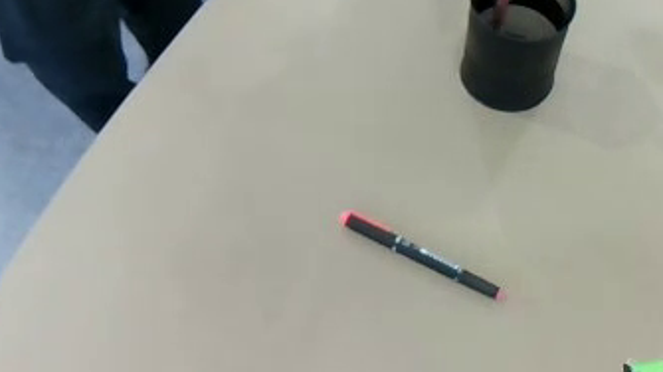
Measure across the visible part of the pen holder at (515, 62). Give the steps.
Actual size ≈ 7.5 cm
Opposite edges: (467, 15), (562, 43)
Size in pixels = √((562 − 467)² + (43 − 15)²) = 99 px
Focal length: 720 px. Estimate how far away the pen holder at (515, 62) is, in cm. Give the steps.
Depth = focal length × actual size ÷ size in pixels = 720 × 7.5 ÷ 99 = 54.5 cm
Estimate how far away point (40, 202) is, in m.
1.58
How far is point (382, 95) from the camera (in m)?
0.60
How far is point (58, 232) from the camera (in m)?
0.55
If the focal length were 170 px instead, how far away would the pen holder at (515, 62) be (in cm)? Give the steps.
Depth = focal length × actual size ÷ size in pixels = 170 × 7.5 ÷ 99 = 12.9 cm
